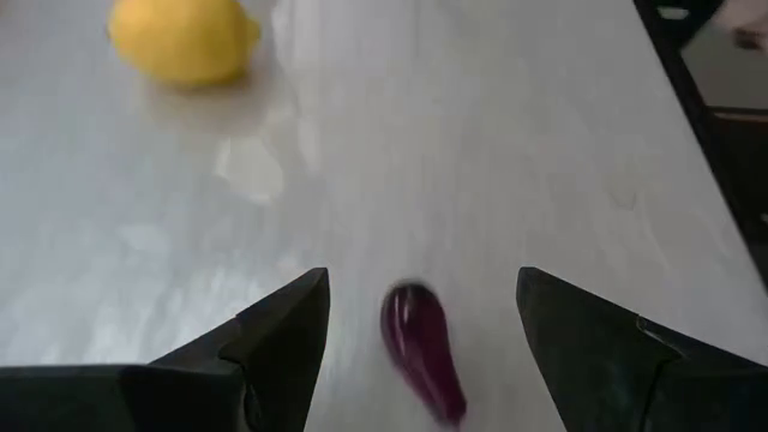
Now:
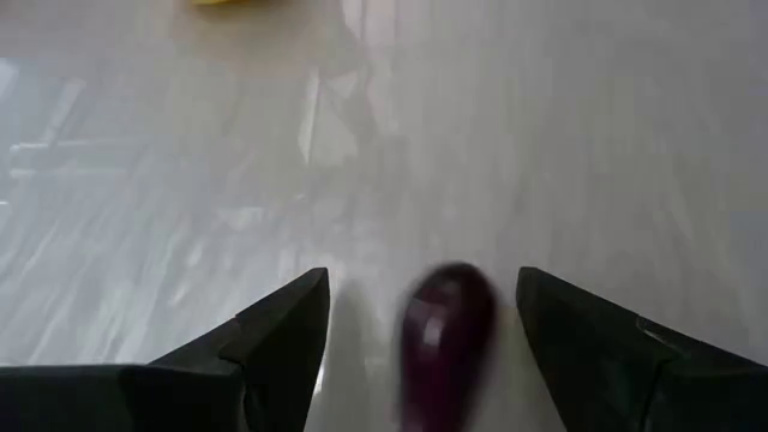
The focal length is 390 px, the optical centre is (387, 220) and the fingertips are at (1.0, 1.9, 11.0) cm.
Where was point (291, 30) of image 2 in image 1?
[246, 102]
